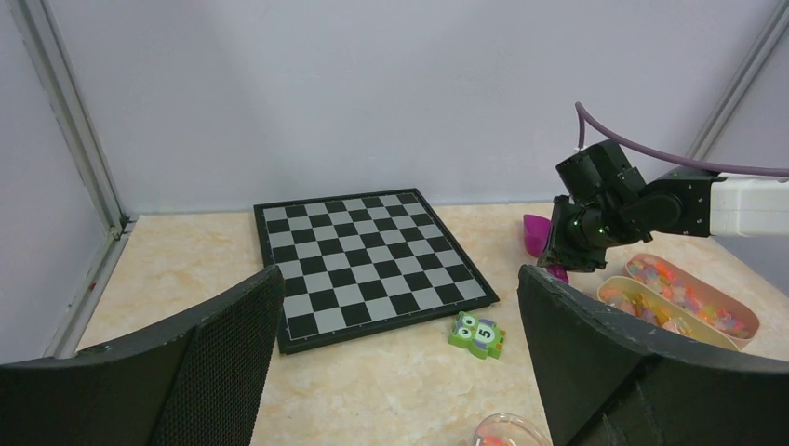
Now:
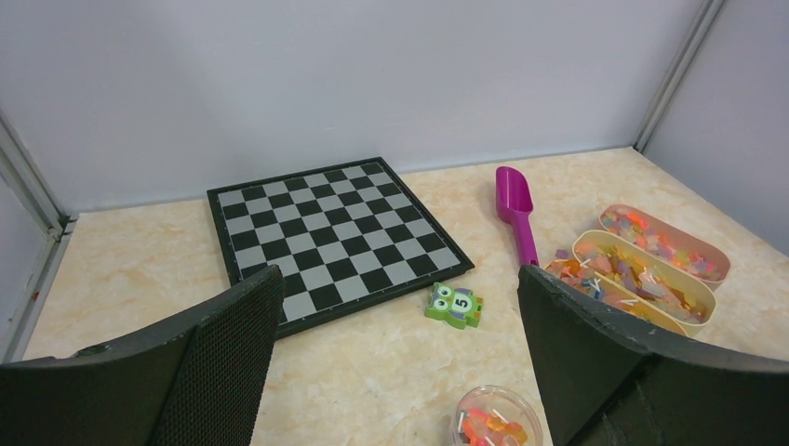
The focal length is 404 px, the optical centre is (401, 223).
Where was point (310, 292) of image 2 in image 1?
[341, 308]
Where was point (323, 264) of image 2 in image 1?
[355, 283]
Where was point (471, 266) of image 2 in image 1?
[496, 299]
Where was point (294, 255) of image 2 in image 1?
[329, 272]
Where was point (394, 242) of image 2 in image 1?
[423, 270]
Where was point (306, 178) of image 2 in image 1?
[345, 202]
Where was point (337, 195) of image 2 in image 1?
[373, 220]
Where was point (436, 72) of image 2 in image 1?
[476, 113]
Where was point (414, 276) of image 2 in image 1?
[441, 303]
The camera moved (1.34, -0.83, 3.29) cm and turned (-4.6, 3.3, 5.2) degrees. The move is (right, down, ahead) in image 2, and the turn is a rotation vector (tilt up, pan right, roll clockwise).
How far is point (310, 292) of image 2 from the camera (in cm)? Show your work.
Same point in image 1: (341, 308)
Lens distortion: small
Without the rotation = (341, 308) rotated by (4.6, -3.3, -5.2) degrees = (325, 281)
Parallax in x = 325 - 310 = 15 px
Pixels from centre = 325 - 401 = -76 px
Depth = (focal length × move right - pixels from centre × move ahead) / parallax = (404 × 1.34 - (-76) × 3.29) / 15 = (541.36 - (-250.04)) / 15 = 791.4 / 15 = 52.8 cm
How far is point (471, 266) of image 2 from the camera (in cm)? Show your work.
Same point in image 1: (496, 299)
Lens distortion: small
Without the rotation = (496, 299) rotated by (4.6, -3.3, -5.2) degrees = (476, 258)
Parallax in y = 258 - 266 = -8 px, too small to triangulate
Estimated depth ≈ 57.5 cm
